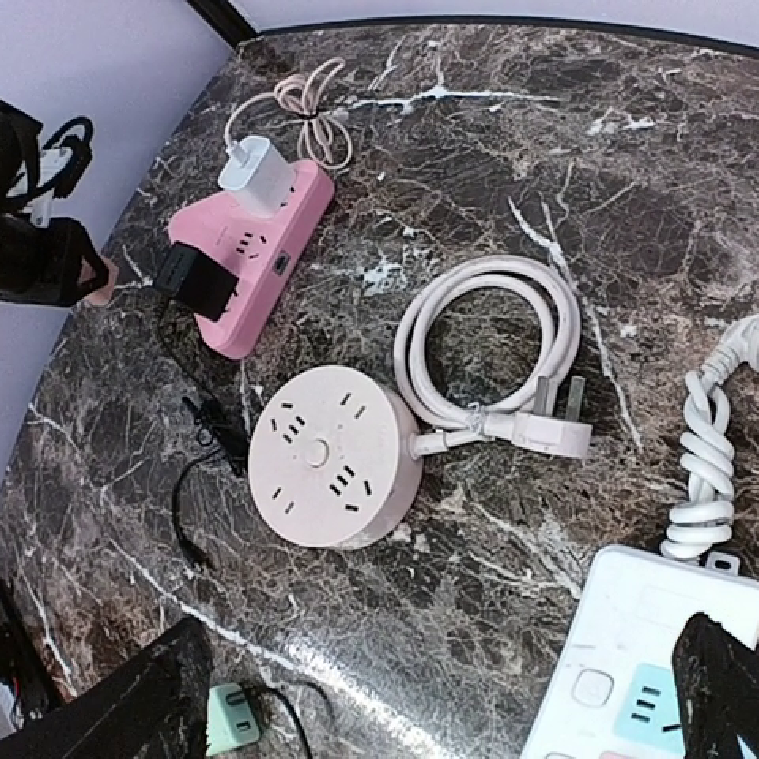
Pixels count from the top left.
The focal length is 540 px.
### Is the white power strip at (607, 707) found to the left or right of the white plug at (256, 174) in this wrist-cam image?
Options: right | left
right

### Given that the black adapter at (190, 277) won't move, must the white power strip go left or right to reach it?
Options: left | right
left

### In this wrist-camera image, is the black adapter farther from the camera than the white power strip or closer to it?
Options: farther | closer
farther

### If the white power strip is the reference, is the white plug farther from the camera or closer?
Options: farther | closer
farther

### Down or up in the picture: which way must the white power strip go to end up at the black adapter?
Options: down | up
up

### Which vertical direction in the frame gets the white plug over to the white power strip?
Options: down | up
down

